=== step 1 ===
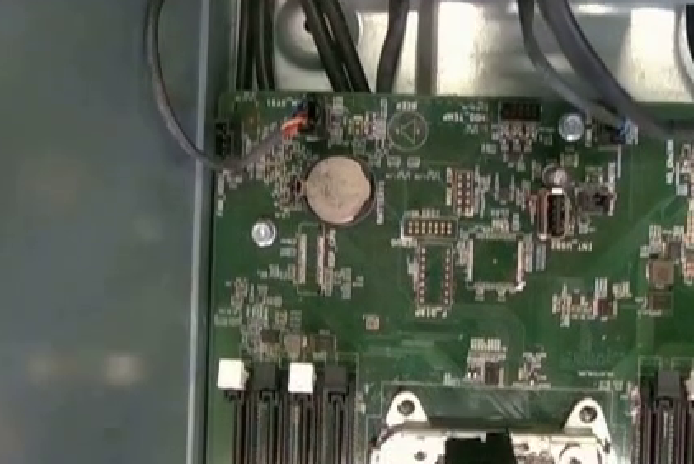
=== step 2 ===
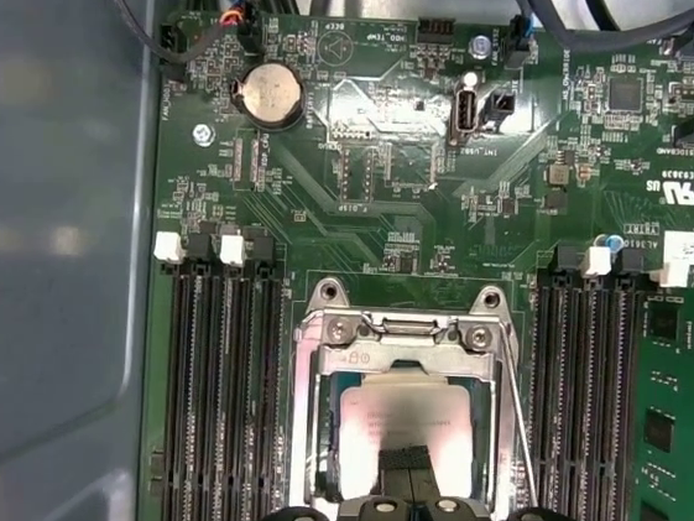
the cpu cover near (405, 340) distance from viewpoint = 16.3 centimeters.
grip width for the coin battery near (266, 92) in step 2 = 2.3 centimeters.
